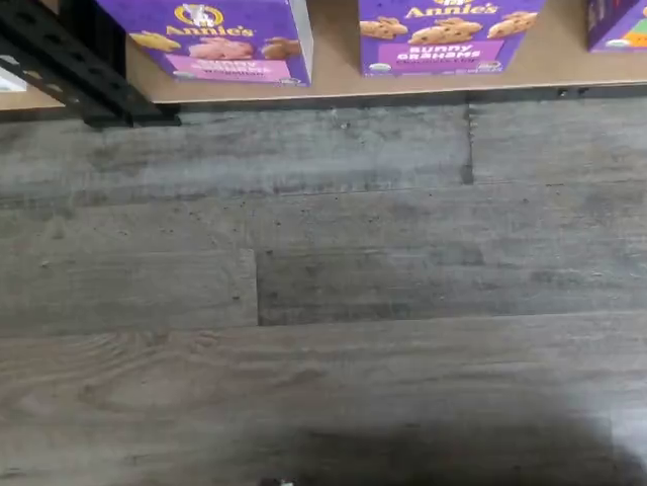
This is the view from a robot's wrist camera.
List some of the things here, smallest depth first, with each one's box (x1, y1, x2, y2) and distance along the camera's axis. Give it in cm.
1. purple cracker box: [98, 0, 313, 86], 48.5 cm
2. black metal shelf: [0, 0, 179, 128], 48.9 cm
3. purple cracker box: [359, 0, 545, 76], 50.4 cm

